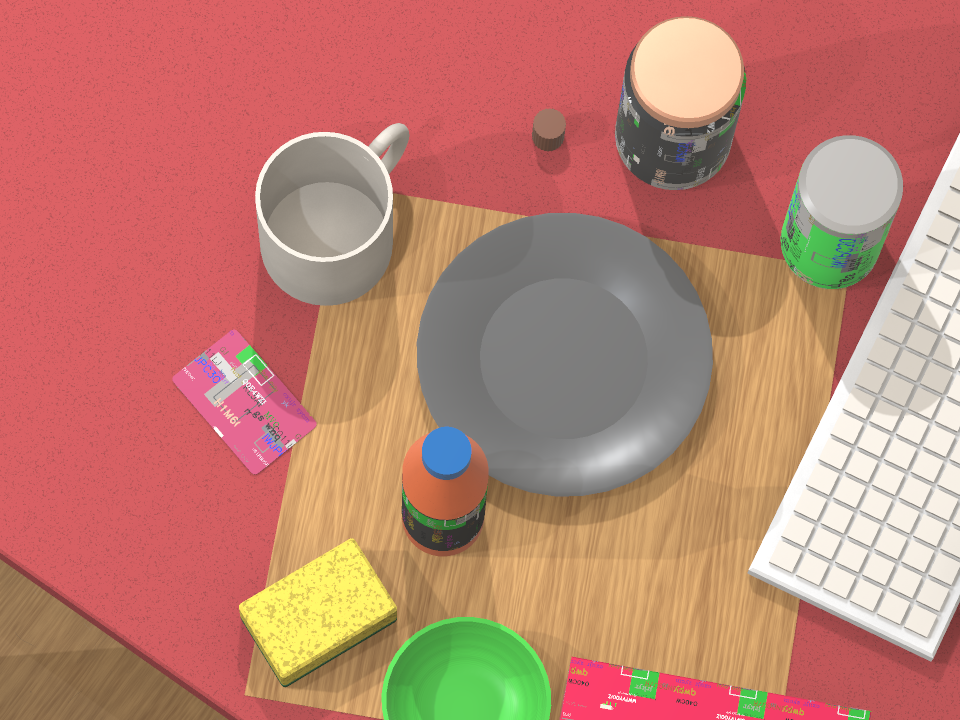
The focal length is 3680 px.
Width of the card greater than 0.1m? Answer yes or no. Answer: No
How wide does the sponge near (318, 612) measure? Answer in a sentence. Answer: The width across the sponge near (318, 612) works out to 0.06m.
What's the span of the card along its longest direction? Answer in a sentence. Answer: The true length of the card, not its pixel size, is 0.09m.
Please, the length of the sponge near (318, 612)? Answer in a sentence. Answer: The actual length of the sponge near (318, 612) is close to 0.09m.
